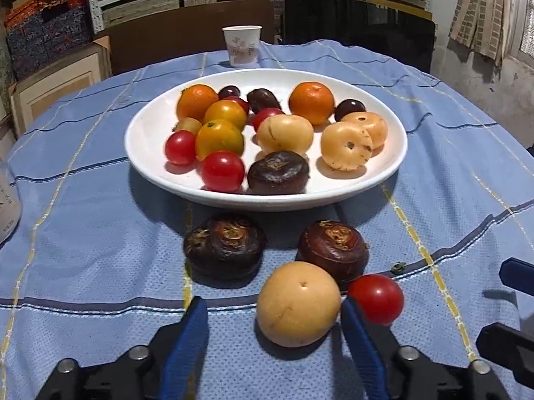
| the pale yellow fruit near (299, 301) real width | 36 millimeters |
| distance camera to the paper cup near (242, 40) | 380 millimeters |
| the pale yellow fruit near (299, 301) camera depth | 106 millimeters |
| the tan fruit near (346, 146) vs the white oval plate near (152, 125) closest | The tan fruit |
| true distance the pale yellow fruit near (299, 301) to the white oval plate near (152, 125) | 219 millimeters |
